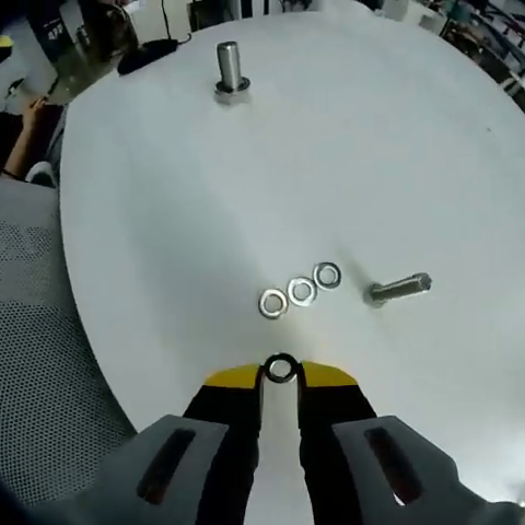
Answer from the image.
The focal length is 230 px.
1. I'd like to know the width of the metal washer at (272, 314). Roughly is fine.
About 19 millimeters
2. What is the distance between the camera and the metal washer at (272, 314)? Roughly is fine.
About 145 millimeters
